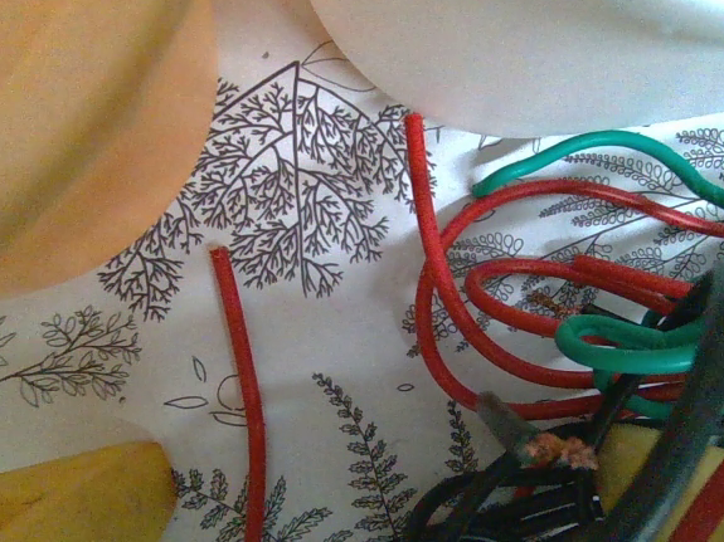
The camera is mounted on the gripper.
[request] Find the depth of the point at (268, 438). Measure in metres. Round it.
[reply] 0.10 m or so.
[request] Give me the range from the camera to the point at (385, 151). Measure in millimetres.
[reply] Somewhere near 102 mm.
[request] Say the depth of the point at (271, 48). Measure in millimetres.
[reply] Roughly 100 mm.
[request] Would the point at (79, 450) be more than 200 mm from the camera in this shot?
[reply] No
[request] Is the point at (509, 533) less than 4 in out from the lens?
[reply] Yes
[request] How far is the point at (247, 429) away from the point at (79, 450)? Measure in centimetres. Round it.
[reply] Straight line: 3 cm.
